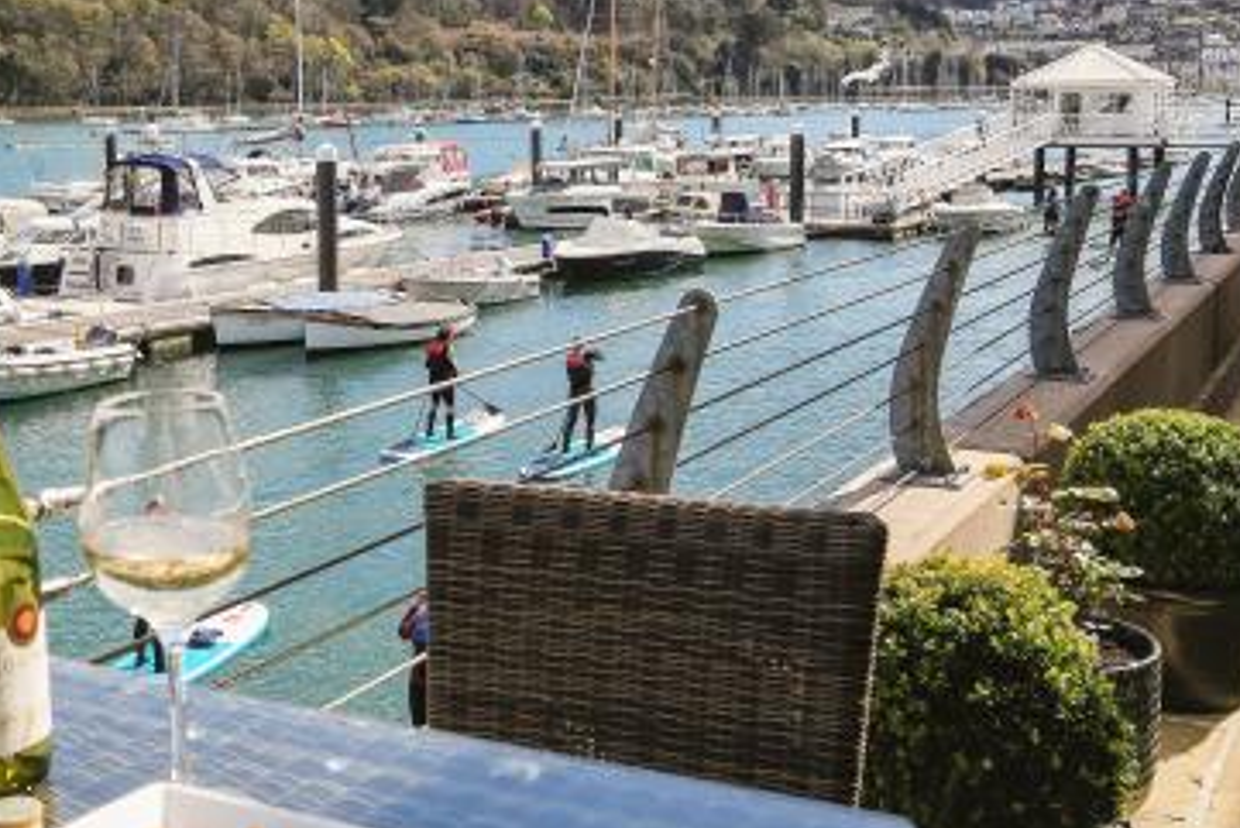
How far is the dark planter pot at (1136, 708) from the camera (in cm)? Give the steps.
Edges: (1101, 619), (1141, 807)
Actual size ≈ 38.2 cm
Size in pixels = √((1141 - 1101)² + (807 - 619)²) = 192 px
Focal length ≈ 1590 px
Depth = focal length × actual size / size in pixels = 1590 × 38.2 / 192 = 316.3 cm
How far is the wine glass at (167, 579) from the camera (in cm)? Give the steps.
Edges: (172, 387), (172, 781)
Actual size ≈ 35.7 cm
Size in pixels = 781 - 387 = 394 px
Depth = focal length × actual size / size in pixels = 1590 × 35.7 / 394 = 144.1 cm
